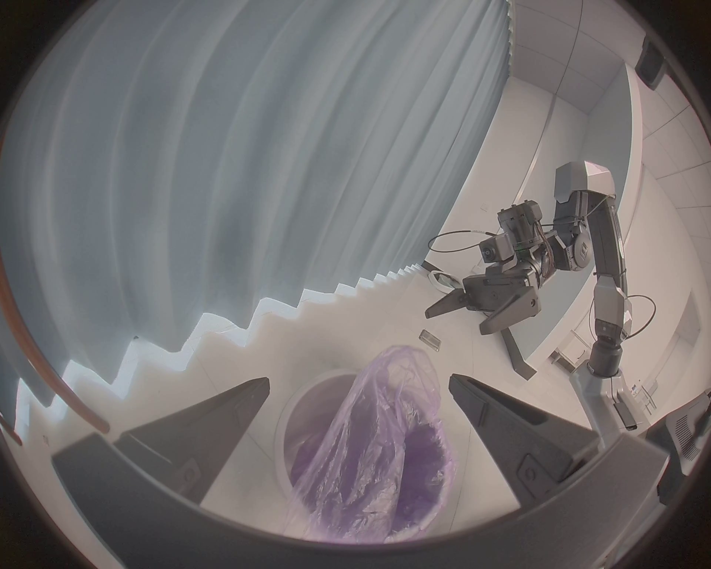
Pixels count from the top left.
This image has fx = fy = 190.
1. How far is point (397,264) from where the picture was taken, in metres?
approx. 1.447 m
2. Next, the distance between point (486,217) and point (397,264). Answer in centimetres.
approx. 131.8 cm
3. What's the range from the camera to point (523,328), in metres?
approx. 1.165 m
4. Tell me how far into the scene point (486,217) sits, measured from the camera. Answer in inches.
approx. 70.8 in
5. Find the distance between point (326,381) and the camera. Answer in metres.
approx. 0.240 m
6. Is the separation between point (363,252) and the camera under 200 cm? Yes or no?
yes
